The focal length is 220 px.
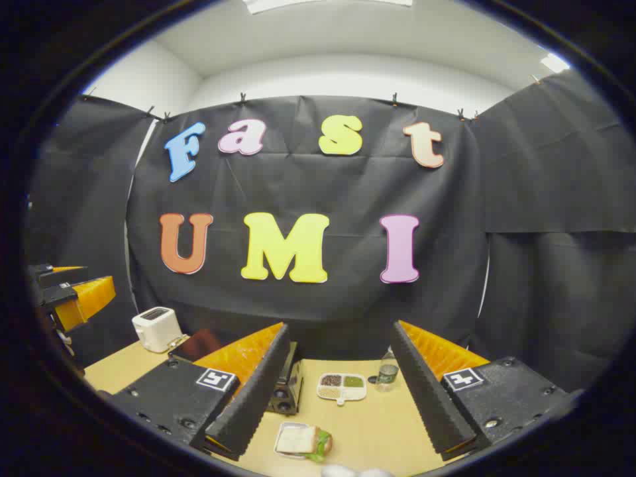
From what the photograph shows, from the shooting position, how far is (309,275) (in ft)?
2.628

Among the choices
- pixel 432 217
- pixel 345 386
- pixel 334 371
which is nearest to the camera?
pixel 345 386

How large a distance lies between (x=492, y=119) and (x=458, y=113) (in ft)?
0.919

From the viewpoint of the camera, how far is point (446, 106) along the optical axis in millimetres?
864

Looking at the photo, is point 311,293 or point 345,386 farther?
point 311,293

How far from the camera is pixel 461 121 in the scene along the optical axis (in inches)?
32.19

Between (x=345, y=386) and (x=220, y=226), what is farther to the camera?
(x=220, y=226)

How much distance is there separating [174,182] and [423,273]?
3.988 ft

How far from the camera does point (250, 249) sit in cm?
82.1

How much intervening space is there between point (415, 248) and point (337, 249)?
1.003ft

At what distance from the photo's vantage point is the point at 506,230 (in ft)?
1.978

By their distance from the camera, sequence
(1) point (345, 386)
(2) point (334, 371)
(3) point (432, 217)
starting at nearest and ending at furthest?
(1) point (345, 386) → (2) point (334, 371) → (3) point (432, 217)

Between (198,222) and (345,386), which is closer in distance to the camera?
(345,386)

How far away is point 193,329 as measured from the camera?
0.728 m

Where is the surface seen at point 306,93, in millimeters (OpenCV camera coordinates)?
(-92, -923, 928)

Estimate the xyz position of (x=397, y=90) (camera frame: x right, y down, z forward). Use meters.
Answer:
(0.435, -1.007, 0.902)

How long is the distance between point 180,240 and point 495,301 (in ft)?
4.562

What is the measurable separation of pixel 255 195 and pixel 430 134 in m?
0.889

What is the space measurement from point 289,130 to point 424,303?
105.6 cm

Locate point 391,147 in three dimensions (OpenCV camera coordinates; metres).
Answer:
(0.321, -0.467, 0.836)

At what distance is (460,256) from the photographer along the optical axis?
0.754 m

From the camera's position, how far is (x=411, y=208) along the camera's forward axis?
788 millimetres

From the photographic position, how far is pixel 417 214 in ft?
2.561
